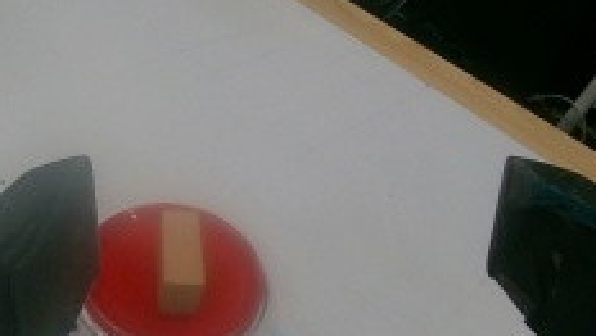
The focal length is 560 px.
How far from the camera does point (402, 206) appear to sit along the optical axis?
0.325 metres

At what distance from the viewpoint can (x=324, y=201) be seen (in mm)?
308

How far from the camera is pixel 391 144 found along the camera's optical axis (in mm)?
369

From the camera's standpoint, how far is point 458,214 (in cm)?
33.5

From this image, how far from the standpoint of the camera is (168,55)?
37.2 centimetres

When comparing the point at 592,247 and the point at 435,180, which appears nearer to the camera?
the point at 592,247

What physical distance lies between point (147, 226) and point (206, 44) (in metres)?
0.196

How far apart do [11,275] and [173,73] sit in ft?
1.008

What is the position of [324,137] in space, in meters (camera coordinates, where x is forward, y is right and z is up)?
(0.353, 0.016, 0.019)

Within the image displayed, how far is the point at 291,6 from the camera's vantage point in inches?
19.01

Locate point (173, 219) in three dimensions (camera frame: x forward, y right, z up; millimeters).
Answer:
(216, -49, -20)

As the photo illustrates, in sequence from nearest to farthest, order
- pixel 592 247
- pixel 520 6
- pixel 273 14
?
1. pixel 592 247
2. pixel 273 14
3. pixel 520 6

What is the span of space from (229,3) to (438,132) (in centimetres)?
19.7

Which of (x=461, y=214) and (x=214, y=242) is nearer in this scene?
(x=214, y=242)

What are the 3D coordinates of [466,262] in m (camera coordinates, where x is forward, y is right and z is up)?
(0.305, 0.089, -0.051)

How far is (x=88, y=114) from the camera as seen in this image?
0.997 ft

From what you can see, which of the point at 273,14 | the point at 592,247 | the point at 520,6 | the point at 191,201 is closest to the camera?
the point at 592,247

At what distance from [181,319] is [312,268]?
0.079 metres

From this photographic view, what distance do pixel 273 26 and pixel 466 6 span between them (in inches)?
61.39

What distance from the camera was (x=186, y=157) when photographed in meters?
0.302

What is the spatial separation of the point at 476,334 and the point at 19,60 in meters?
0.293

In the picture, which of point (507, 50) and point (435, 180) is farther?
point (507, 50)

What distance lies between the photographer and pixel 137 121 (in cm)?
31.1
